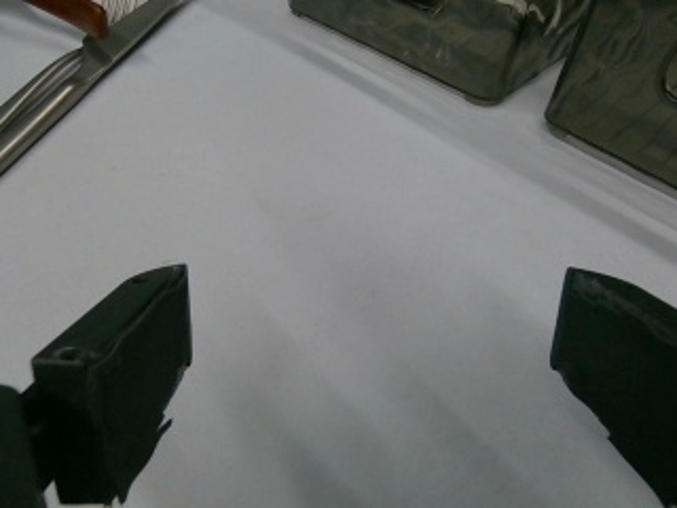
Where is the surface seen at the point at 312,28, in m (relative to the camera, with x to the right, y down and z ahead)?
(-0.015, -0.130, 0.264)

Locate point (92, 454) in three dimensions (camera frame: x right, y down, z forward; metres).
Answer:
(-0.033, 0.027, 0.060)

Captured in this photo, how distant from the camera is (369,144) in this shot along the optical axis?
0.197m

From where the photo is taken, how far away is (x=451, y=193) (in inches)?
6.99

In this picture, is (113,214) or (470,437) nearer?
(470,437)

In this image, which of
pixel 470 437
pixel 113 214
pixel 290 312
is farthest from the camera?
pixel 113 214

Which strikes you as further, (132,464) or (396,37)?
(396,37)

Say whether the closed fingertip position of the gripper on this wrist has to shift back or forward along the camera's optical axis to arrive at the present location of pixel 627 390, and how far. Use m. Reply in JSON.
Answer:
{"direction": "back", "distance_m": 0.035}

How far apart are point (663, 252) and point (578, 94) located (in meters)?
0.068

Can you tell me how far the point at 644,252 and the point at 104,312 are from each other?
166 millimetres

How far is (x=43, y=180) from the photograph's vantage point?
0.618ft

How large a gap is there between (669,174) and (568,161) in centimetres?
3.5

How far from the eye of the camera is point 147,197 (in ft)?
0.591

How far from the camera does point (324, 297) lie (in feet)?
0.490

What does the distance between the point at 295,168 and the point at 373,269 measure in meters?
0.060

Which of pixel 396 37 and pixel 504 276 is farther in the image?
pixel 396 37

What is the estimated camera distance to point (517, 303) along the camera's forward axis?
14.6 cm

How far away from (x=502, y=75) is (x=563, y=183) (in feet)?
0.187

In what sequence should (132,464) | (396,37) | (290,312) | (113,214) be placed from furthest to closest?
1. (396,37)
2. (113,214)
3. (290,312)
4. (132,464)

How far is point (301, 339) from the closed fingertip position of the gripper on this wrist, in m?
0.038

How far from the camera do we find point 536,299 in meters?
0.147

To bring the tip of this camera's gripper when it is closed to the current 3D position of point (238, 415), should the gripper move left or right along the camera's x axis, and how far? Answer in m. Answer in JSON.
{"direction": "left", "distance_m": 0.033}

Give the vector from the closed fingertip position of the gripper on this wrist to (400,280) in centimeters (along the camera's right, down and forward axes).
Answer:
(1.5, 0.2, 4.0)

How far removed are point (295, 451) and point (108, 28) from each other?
0.254m

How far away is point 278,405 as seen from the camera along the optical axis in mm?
127

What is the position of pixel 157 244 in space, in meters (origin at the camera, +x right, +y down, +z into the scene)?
(-0.066, -0.003, 0.165)

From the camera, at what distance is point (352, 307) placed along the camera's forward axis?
0.147 metres
